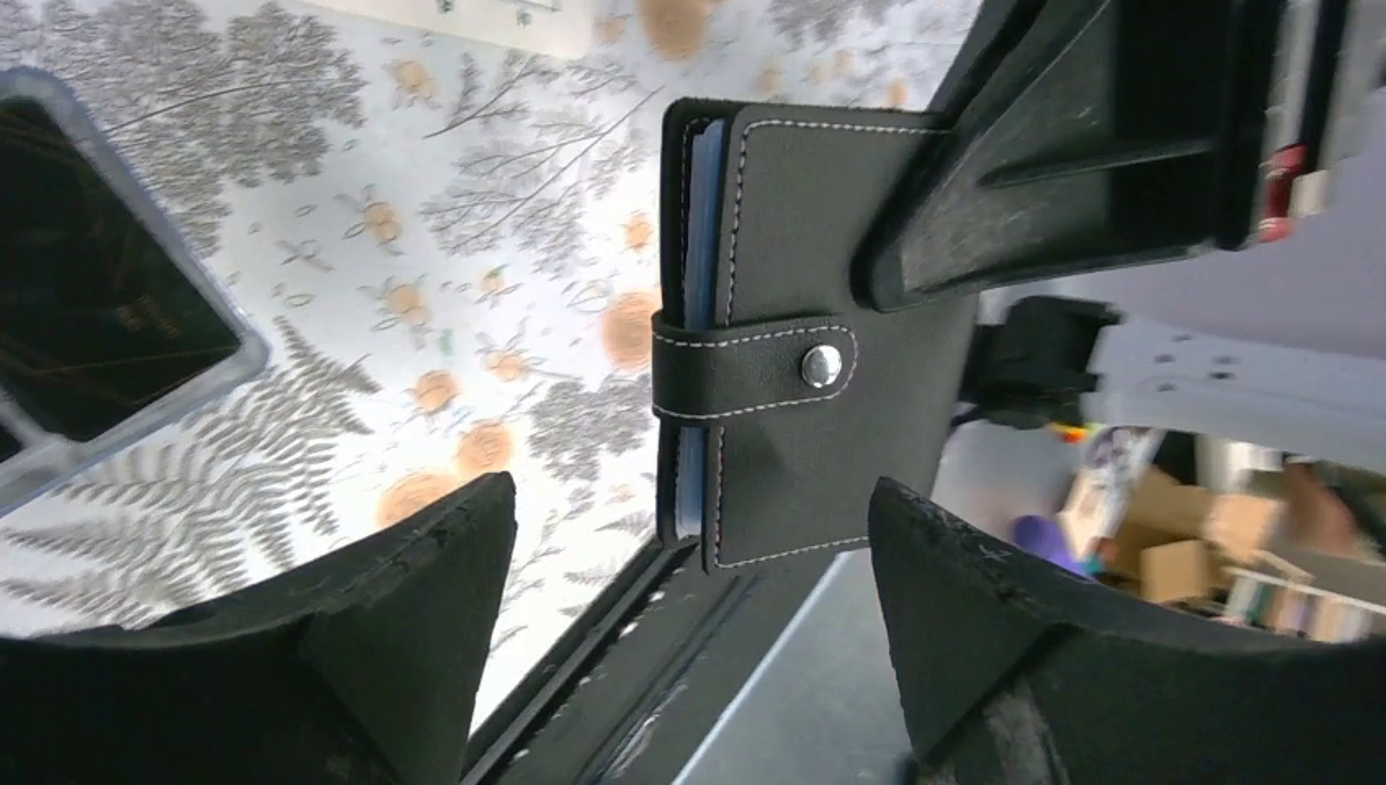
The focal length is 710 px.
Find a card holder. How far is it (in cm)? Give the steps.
Location: (816, 380)
Edge pixels: (800, 553), (826, 108)
Size in pixels = √((826 - 800)² + (553 - 108)²) = 446 px
Physical size ≈ 10.3 cm
Distance = focal length · physical size / size in pixels = 710 · 10.3 / 446 = 16.4 cm
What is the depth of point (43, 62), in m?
0.224
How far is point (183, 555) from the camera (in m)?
0.267
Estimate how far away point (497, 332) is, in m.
0.339
